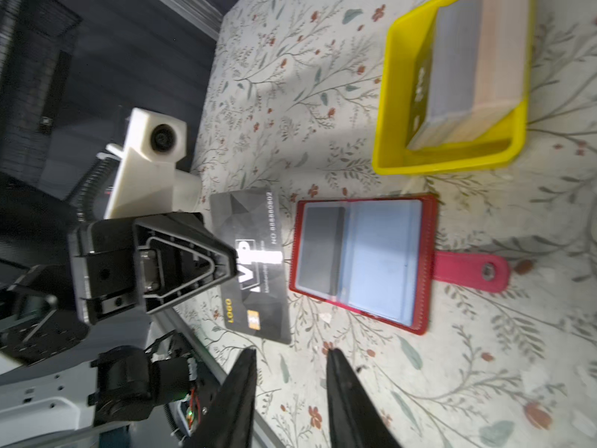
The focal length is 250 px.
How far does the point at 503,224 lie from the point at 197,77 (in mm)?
767

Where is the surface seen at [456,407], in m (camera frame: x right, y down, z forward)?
(0.109, 0.118, 0.177)

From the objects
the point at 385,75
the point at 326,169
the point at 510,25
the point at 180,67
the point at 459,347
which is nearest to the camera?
the point at 510,25

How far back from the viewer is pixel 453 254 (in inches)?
7.43

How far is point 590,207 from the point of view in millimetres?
148

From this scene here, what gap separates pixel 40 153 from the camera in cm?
48.8

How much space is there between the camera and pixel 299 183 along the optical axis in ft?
1.091

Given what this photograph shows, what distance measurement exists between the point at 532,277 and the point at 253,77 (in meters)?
0.486

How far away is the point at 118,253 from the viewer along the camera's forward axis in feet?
0.533

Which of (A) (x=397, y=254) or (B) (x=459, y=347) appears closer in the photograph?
(B) (x=459, y=347)

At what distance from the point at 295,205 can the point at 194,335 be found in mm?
329

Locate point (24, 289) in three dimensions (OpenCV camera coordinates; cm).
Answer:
(-20.3, 4.5, 18.3)

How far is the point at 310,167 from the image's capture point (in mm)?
323

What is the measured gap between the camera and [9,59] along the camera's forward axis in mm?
447

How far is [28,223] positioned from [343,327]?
26.6 centimetres

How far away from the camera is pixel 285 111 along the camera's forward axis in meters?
0.383

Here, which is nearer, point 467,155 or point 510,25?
point 510,25
